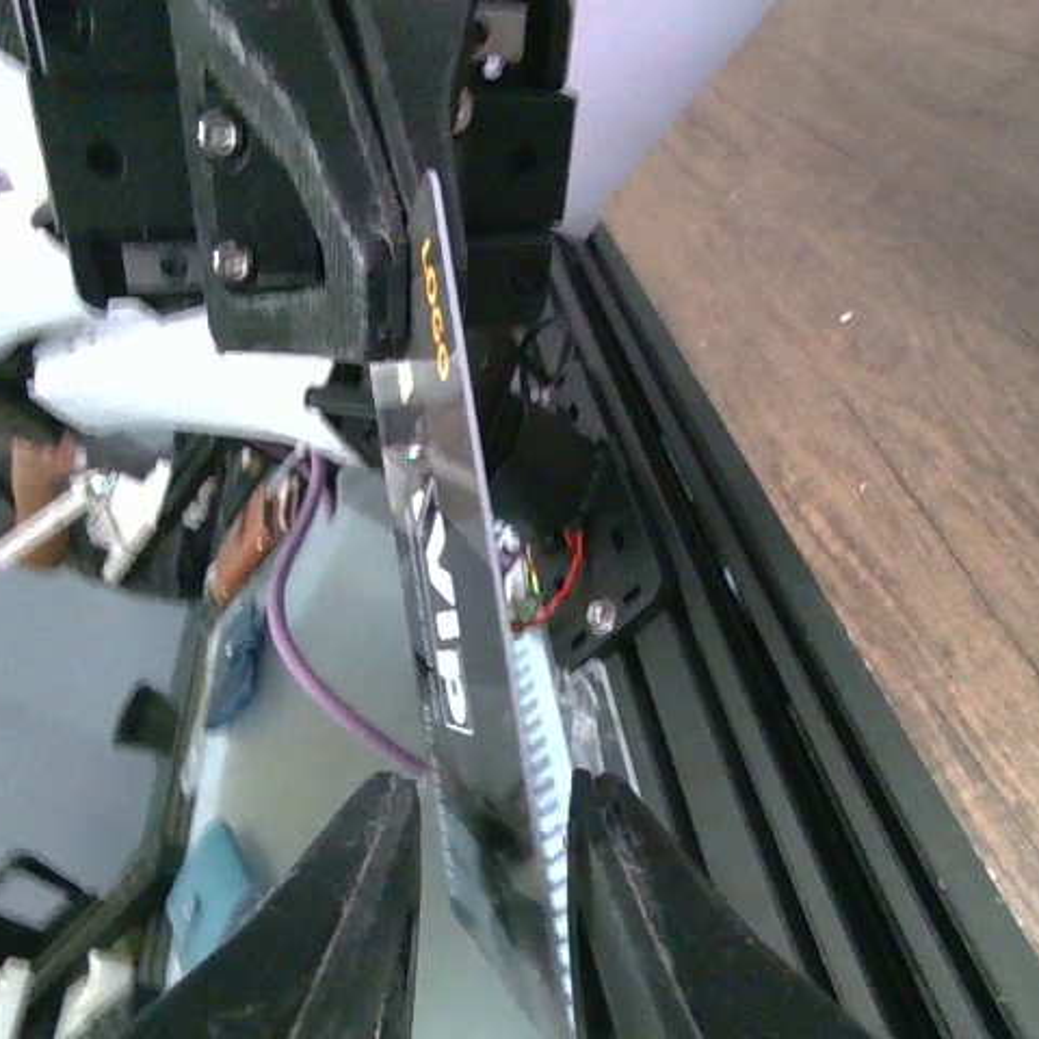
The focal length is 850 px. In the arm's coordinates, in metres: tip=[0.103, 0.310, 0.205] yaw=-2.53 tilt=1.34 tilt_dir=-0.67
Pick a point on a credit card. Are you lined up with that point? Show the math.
Credit card: pixel (449, 553)
Going straight down, the gripper lands at: (502, 827)
Gap right in the image ≈ 0.010 m, ignoring height (the point only appears left of the landing spot because of the viewpoint)
Gap up in the image ≈ 0.025 m
Image right, in the arm's axes = (cos(yaw), sin(yaw)) = (cos(-2.53), sin(-2.53)) = (-0.819, -0.574)
Image up, in the arm's axes = (-sin(yaw), cos(yaw)) = (0.574, -0.819)
Move = gap right × image right + gap up × image up = 0.010 × (-0.819, -0.574) + 0.025 × (0.574, -0.819) = (0.006, -0.026) m
Target = tip + move = (0.103, 0.310) + (0.006, -0.026) = (0.109, 0.284) m
Length of the move = √(0.006² + (-0.026)²) = 0.027 m
Lined up (within 0.02 m)? 0.027 ≥ 0.02, so no
